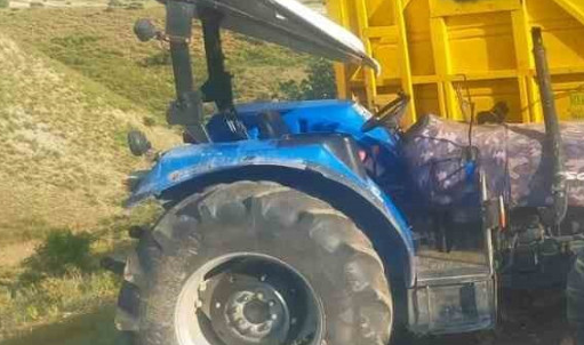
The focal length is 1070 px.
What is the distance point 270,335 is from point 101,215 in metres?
24.2

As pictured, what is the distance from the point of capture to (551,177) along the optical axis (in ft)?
16.6

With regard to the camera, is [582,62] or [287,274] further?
[582,62]

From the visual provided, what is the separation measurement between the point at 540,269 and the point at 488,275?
0.51 meters

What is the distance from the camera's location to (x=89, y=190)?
31137 mm

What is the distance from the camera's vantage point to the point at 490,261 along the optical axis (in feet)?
16.4

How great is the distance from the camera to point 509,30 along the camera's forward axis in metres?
6.33

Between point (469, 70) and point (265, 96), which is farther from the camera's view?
point (265, 96)

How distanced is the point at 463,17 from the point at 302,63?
34530mm

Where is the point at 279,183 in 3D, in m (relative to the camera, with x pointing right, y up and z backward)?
(-0.06, -0.05, -5.00)

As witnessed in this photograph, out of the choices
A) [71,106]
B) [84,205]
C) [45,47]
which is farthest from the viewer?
[45,47]

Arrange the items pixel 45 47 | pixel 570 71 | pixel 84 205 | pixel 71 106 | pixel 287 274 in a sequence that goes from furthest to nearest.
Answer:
1. pixel 45 47
2. pixel 71 106
3. pixel 84 205
4. pixel 570 71
5. pixel 287 274

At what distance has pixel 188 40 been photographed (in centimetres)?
481

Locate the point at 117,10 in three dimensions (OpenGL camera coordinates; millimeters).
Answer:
(-8223, 7660, -51562)

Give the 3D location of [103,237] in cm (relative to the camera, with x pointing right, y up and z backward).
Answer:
(-373, -128, -2193)

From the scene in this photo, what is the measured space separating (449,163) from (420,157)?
15 centimetres

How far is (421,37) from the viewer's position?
21.7ft

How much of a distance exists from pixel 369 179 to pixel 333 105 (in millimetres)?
557

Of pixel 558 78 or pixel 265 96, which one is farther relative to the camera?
pixel 265 96

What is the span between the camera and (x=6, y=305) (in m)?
15.7

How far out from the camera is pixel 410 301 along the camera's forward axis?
4.97 metres

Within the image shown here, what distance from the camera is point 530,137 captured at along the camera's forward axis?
17.2ft

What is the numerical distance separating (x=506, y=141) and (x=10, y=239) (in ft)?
74.0
